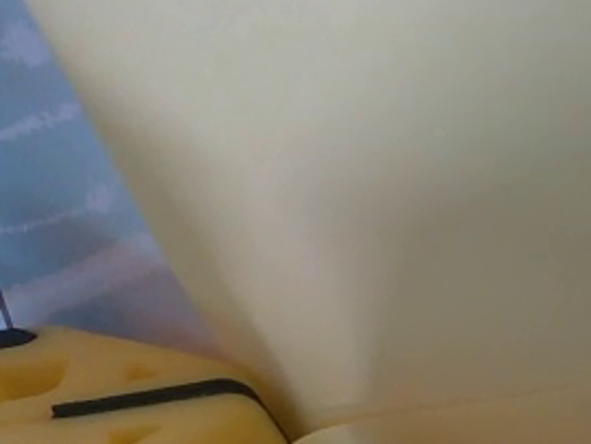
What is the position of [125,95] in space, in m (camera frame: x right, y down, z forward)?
(-0.019, -0.014, 0.098)

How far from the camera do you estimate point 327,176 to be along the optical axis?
0.077m

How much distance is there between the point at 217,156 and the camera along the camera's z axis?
89 millimetres

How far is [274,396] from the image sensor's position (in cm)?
10.1

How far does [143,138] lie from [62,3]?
18 mm

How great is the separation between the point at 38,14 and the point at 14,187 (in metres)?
0.041

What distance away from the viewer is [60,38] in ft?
0.342

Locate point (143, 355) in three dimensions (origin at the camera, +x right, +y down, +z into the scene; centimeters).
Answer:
(-1.9, 1.7, 11.3)

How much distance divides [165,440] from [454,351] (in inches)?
1.32

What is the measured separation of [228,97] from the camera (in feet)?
0.274

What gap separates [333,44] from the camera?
70 mm

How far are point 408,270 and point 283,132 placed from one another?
0.68 inches

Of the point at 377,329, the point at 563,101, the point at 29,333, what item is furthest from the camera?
the point at 29,333

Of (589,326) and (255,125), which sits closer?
(589,326)

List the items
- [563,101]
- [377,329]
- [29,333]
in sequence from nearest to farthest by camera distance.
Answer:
[563,101] < [377,329] < [29,333]

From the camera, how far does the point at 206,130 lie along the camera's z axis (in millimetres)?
89

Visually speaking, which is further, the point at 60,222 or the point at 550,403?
the point at 60,222

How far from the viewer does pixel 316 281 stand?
8.5 centimetres

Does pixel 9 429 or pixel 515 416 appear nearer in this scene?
pixel 515 416

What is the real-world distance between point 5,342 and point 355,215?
67mm

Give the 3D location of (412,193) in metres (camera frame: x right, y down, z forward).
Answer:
(0.010, -0.002, 0.070)

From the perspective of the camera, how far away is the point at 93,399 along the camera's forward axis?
10.1 centimetres
